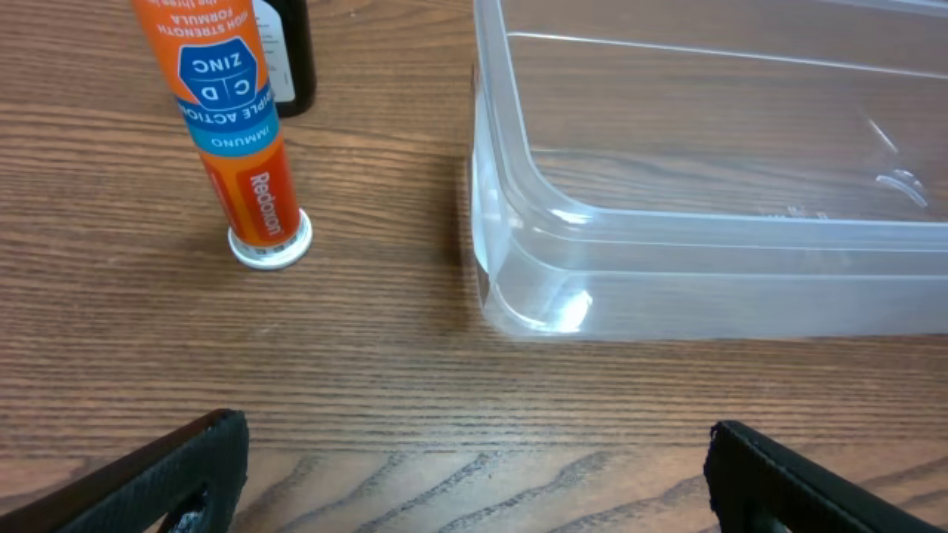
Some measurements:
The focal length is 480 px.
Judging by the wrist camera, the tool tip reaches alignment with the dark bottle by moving up.
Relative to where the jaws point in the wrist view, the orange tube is 0.072 meters up.
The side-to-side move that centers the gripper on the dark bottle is 0.091 meters to the left.
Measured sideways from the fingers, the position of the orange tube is 0.067 meters to the left.
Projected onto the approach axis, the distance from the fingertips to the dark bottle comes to 0.184 meters.
